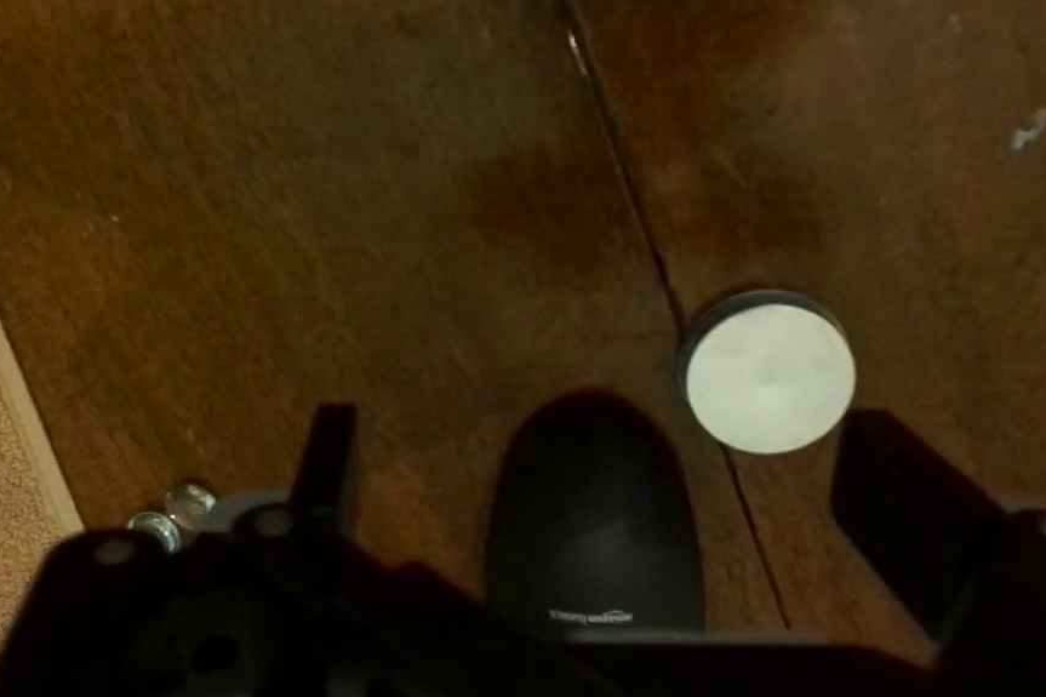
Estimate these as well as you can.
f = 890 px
Q: If the arm was aimed at the round whitish lid but stopped at the black mouse, on which side of its target did it miss, right or left?
A: left
Q: If the box drawn around the round whitish lid is expanded until it covers the black mouse too, which vertical edge of the box stays where it was, the left or right one?
A: right
